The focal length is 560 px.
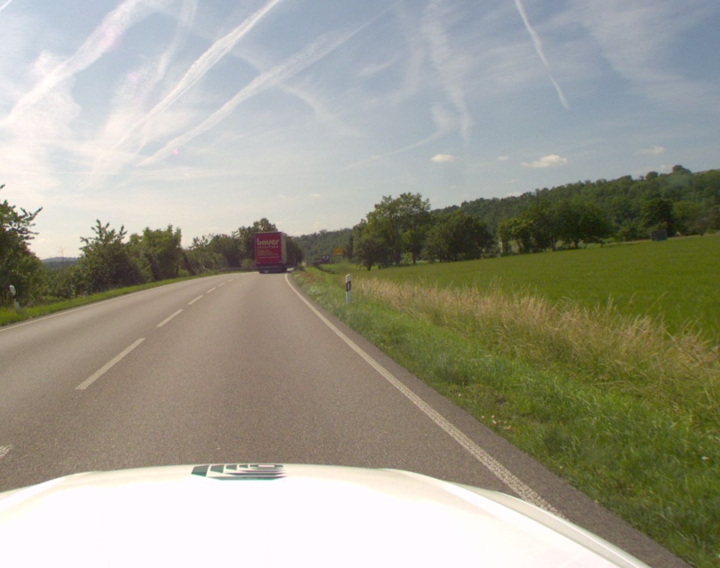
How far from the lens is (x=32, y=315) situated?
14.2m

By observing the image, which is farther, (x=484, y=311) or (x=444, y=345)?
(x=484, y=311)

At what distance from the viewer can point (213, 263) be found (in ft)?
244

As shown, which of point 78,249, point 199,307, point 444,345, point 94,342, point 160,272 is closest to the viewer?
point 444,345

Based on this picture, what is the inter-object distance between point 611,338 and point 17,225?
33.1 metres

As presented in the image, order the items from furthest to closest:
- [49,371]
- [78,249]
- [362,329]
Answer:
1. [78,249]
2. [362,329]
3. [49,371]

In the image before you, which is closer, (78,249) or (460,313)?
(460,313)

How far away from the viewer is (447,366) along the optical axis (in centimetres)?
738

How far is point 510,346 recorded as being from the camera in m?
9.38

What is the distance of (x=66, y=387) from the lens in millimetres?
6068

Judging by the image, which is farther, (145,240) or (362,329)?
(145,240)

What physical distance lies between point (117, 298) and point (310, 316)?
37.6 feet

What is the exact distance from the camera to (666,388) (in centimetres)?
656

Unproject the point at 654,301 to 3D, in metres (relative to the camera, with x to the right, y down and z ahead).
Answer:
(7.47, 0.39, 17.21)

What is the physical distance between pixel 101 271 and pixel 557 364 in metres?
32.9

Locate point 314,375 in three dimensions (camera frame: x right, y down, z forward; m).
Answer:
(-0.64, 1.12, 7.12)

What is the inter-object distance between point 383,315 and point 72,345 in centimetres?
654

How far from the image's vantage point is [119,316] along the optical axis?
13.9 meters

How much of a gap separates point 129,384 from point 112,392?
406 mm

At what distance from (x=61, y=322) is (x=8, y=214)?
23.7m

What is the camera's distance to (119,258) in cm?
3499

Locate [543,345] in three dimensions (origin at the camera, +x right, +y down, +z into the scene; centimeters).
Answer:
(264, 91, 958)

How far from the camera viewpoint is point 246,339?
32.6 feet
